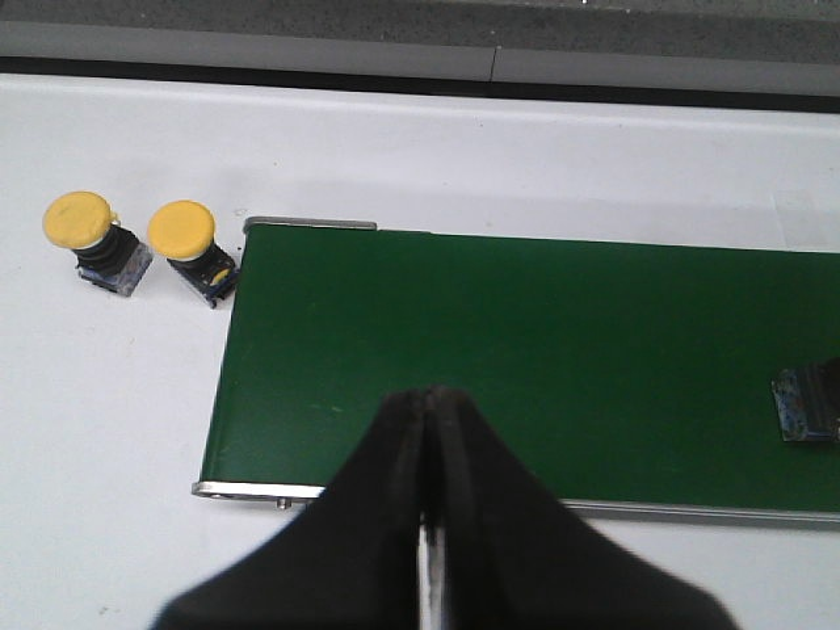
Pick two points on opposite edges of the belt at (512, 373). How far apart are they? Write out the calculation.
Physical size ≈ 30.4 cm
Opposite edges: (225, 358), (811, 390)
Size in pixels = √((811 - 225)² + (390 - 358)²) = 587 px
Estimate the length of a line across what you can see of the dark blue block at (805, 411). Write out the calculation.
Physical size ≈ 3.8 cm
Opposite edges: (805, 365), (805, 441)
Size in pixels = 441 - 365 = 76 px
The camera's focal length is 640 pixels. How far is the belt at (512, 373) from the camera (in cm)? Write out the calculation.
Distance from the camera = focal length × physical size / size in pixels = 640 × 30.4 / 587 = 33.1 cm
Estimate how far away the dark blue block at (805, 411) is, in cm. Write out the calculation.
Distance from the camera = focal length × physical size / size in pixels = 640 × 3.8 / 76 = 32.0 cm
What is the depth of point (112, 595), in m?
0.358
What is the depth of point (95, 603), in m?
0.356
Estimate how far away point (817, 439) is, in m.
0.322
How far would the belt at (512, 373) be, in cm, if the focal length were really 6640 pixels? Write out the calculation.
Distance from the camera = focal length × physical size / size in pixels = 6640 × 30.4 / 587 = 343.9 cm
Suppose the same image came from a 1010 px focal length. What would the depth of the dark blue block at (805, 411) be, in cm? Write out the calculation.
Distance from the camera = focal length × physical size / size in pixels = 1010 × 3.8 / 76 = 50.5 cm
